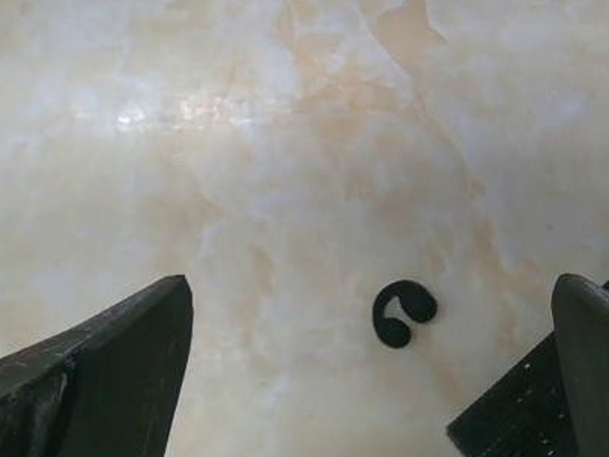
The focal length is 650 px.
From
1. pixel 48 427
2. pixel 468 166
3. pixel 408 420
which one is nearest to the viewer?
pixel 48 427

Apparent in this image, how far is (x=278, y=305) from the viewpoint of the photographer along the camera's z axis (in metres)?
0.27

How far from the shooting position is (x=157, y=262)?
0.28 meters

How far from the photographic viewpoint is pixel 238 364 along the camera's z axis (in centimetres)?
26.1

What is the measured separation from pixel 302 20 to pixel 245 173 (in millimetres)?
76

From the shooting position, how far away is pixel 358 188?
27.3 cm

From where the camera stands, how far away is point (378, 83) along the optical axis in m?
0.28

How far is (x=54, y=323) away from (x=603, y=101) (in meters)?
0.25

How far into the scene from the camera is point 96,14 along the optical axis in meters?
0.30

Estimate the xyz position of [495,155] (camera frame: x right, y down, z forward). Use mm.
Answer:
(82, -31, 269)

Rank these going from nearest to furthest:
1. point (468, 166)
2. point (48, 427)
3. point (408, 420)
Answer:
point (48, 427) < point (408, 420) < point (468, 166)

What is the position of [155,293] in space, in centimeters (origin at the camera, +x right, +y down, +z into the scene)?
(-2.9, 1.3, 13.3)

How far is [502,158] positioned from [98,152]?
17.2 centimetres

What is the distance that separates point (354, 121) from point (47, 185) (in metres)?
0.13

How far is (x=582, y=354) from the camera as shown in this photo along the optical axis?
0.404ft

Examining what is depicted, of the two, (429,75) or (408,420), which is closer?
(408,420)

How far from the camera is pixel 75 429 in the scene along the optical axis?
0.319ft

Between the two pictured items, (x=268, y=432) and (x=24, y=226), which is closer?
(x=268, y=432)

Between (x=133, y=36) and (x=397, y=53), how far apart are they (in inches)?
4.68

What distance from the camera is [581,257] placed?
255mm

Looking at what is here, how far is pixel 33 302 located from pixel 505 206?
19.5 cm

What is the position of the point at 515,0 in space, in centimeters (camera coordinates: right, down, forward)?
(9.7, -10.5, 28.5)

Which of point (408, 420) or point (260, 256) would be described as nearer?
point (408, 420)
